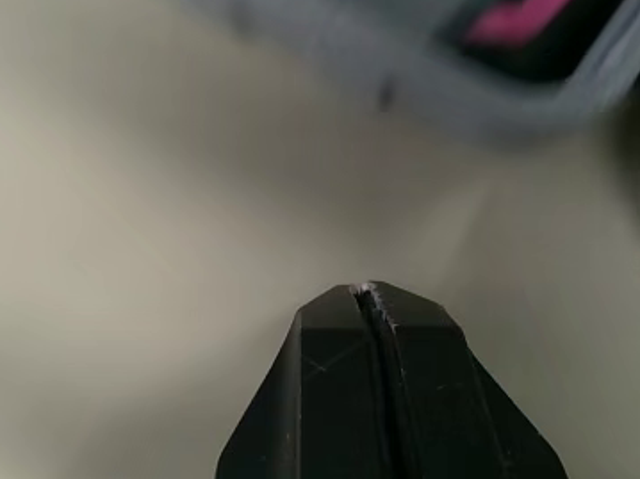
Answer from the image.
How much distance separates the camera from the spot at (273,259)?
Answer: 4.0 inches.
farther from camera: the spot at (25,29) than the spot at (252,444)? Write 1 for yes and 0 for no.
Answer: 1
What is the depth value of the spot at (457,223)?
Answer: 4.0 inches.
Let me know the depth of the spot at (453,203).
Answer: 4.0 inches.
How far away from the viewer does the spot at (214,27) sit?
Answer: 4.3 inches.
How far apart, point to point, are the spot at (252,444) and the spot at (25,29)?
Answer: 3.1 inches.
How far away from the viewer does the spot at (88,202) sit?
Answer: 4.1 inches.
